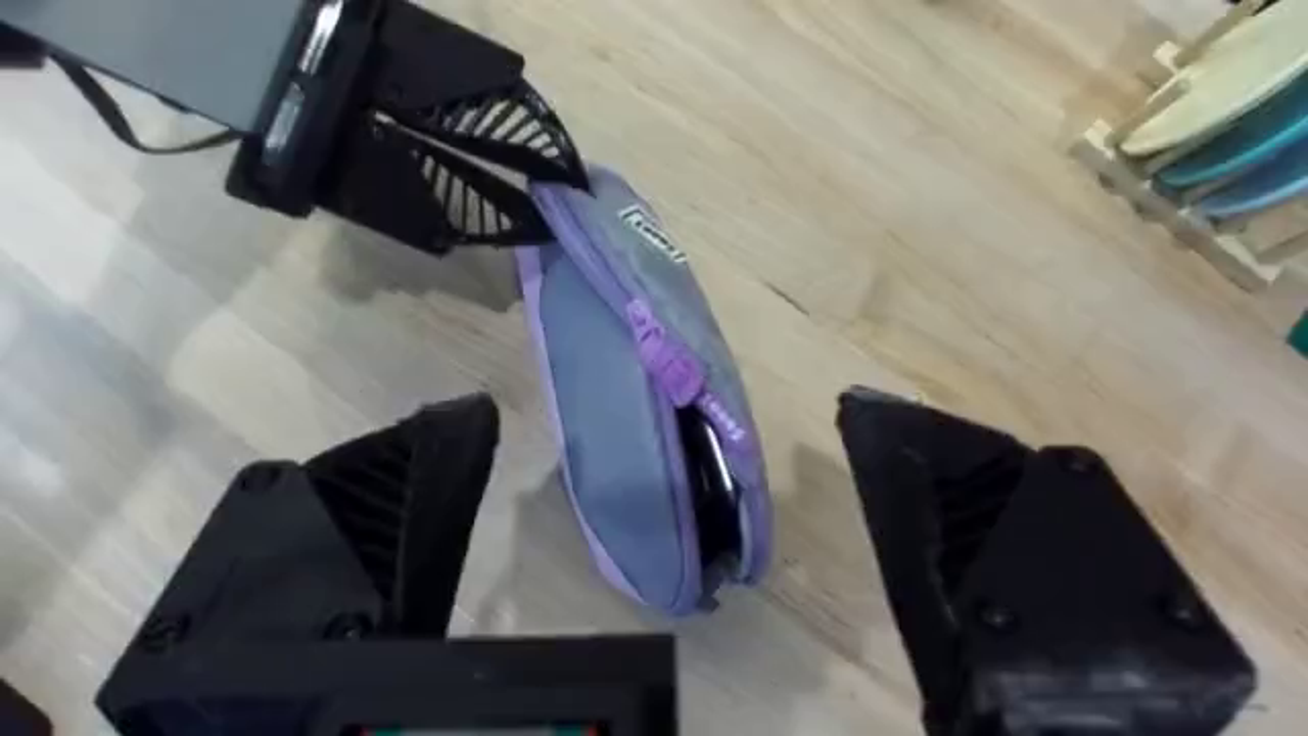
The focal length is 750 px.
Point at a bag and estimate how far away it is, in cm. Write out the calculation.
Pixel: (612, 409)
Opposite edges: (584, 192), (703, 608)
Apparent size = sqrt((703 - 584)^2 + (608 - 192)^2) = 433 px
Actual size ≈ 18.3 cm
Depth = focal length * actual size / apparent size = 750 * 18.3 / 433 = 31.7 cm
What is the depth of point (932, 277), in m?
0.412
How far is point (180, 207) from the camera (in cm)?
40.3
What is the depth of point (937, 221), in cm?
41.8
